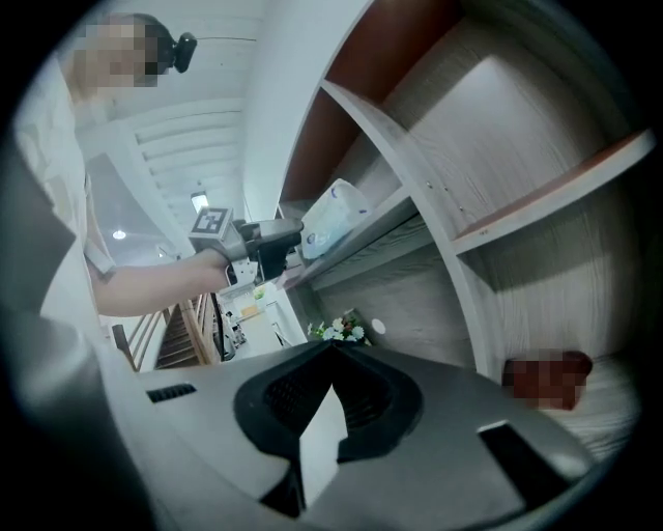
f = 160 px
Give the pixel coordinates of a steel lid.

Not visible

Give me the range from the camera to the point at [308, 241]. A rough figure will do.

294 millimetres

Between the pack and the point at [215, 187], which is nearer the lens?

The pack

